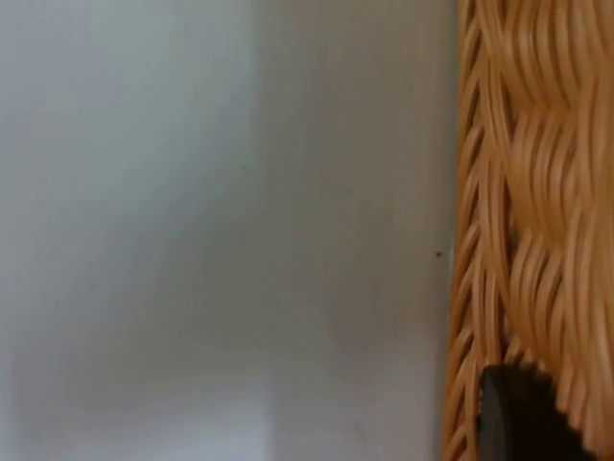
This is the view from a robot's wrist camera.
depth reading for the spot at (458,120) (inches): 5.9
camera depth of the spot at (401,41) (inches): 5.4
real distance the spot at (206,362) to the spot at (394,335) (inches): 2.0
